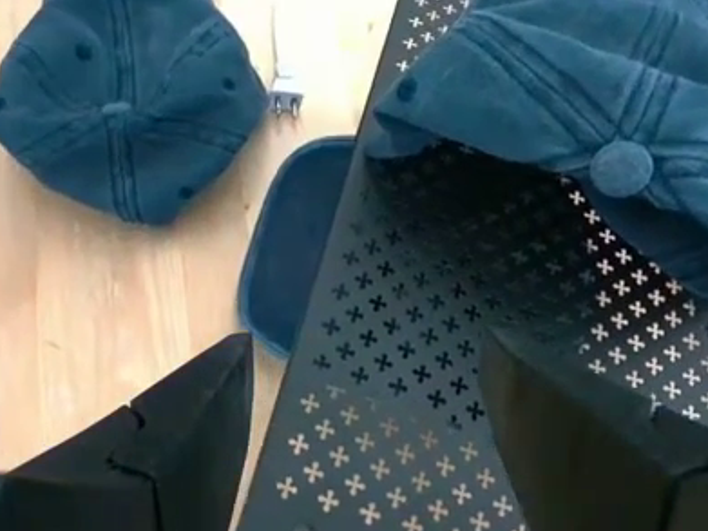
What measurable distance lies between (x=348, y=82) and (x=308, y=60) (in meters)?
0.037

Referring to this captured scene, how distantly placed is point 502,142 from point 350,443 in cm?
12.2

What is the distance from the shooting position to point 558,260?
267 mm

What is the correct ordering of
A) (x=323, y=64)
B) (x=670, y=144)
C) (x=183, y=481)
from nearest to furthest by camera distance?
(x=183, y=481), (x=670, y=144), (x=323, y=64)

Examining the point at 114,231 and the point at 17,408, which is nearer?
the point at 17,408

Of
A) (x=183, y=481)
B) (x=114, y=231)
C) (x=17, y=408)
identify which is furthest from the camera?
(x=114, y=231)

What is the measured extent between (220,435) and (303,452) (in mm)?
143

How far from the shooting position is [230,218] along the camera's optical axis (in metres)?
0.398

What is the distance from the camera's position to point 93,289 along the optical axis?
1.195 feet

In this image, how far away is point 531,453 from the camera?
8.8 centimetres

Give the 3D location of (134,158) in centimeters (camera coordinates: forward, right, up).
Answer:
(35.0, -13.6, 6.6)

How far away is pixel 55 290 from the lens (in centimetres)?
36.0

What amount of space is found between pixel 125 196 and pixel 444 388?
0.237 m

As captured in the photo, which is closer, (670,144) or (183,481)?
(183,481)

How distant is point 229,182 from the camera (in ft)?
1.339

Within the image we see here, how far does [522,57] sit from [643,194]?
60mm

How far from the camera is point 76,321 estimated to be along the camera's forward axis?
0.354 metres

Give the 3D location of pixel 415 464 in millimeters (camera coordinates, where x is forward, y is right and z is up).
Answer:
(221, 22, -74)

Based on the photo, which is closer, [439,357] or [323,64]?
[439,357]

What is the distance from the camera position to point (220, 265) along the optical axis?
1.258 feet

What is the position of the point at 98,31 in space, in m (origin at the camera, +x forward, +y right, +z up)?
(0.380, -0.175, 0.160)

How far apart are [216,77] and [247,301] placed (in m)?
0.144

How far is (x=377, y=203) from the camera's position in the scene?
0.262 metres
